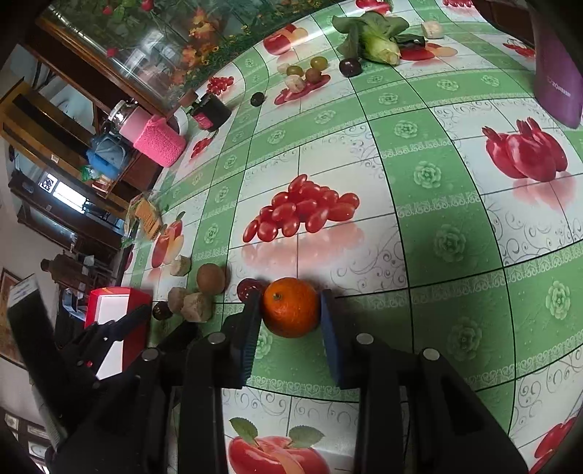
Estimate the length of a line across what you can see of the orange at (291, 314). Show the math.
Actual size ≈ 3.1 cm
Opposite edges: (290, 277), (292, 337)
Size in pixels = √((292 − 290)² + (337 − 277)²) = 60 px
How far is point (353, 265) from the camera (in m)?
0.126
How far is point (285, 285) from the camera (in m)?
0.112
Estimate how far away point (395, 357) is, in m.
0.069
